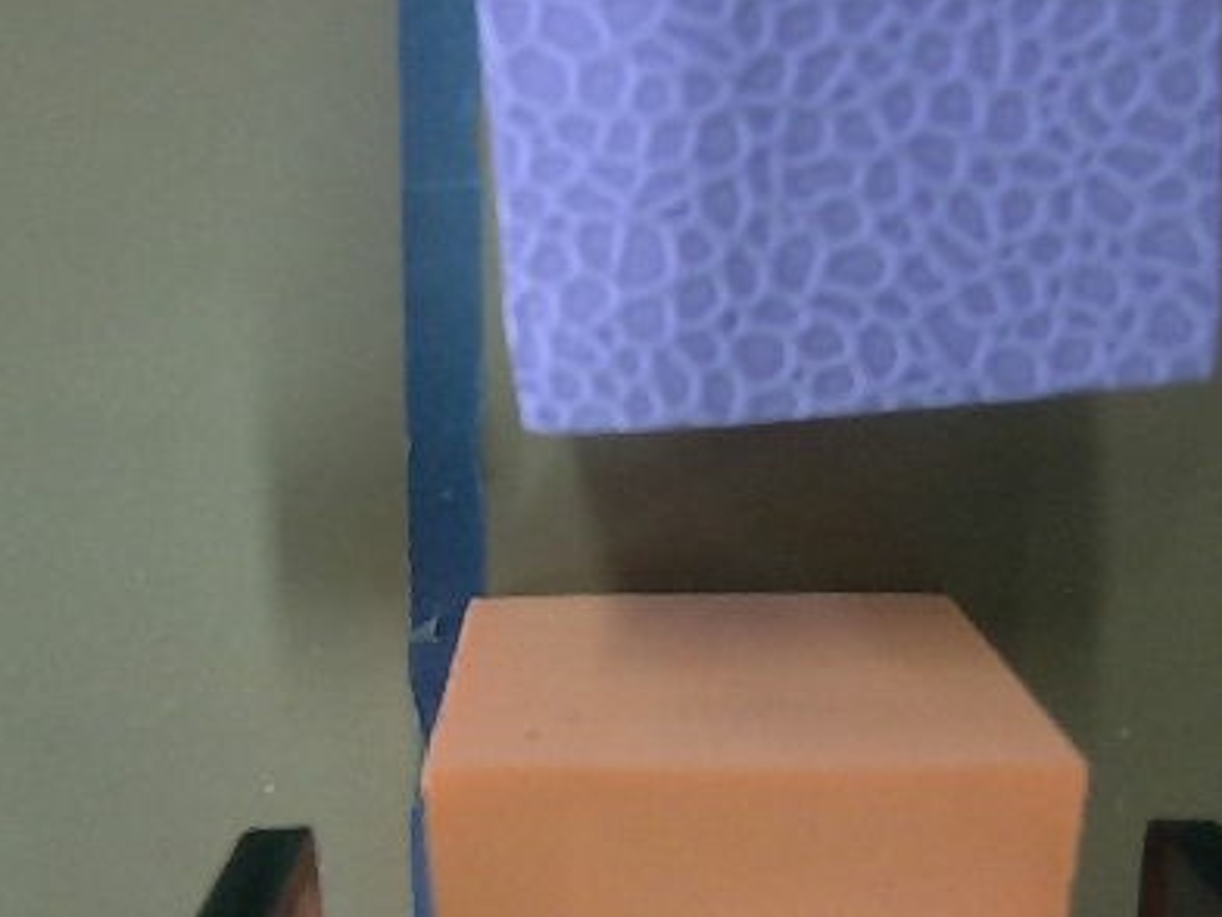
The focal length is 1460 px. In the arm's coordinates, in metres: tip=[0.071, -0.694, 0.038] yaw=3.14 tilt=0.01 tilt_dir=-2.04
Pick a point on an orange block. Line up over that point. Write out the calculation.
Orange block: pixel (740, 862)
Spot straight below the gripper: (729, 866)
Error right in the image ≈ 0.000 m
Error up in the image ≈ 0.011 m
Image right, in the arm's axes = (cos(yaw), sin(yaw)) = (cos(3.14), sin(3.14)) = (-1.000, 0.002)
Image up, in the arm's axes = (-sin(yaw), cos(yaw)) = (-0.002, -1.000)
Move = error right × image right + error up × image up = 0.000 × (-1.000, 0.002) + 0.011 × (-0.002, -1.000) = (0.000, -0.011) m
New position = tip + move = (0.071, -0.694) + (0.000, -0.011) = (0.071, -0.705) m
Length of the move = √(0.000² + (-0.011)²) = 0.011 m
Lined up to begin with (within 0.02 m)? 0.011 < 0.02, so yes
